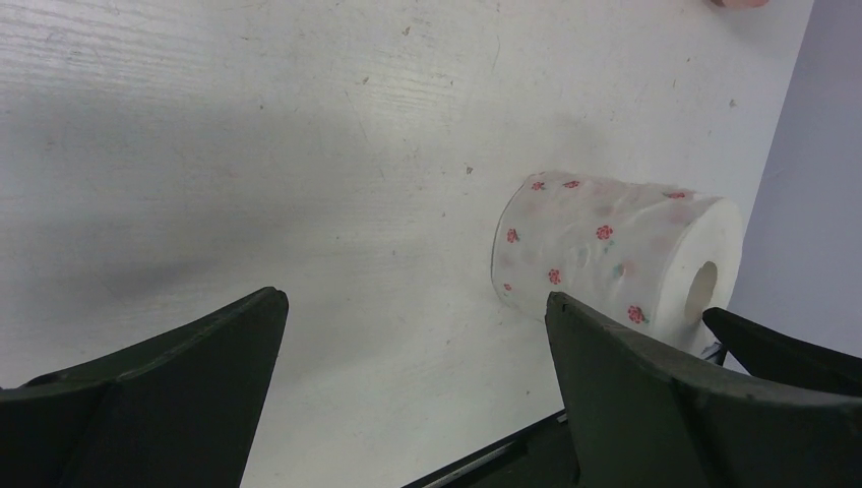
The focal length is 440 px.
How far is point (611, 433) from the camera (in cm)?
9.6
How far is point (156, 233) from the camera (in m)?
0.173
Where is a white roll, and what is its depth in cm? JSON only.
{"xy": [626, 244], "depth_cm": 23.1}
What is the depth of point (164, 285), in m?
0.179
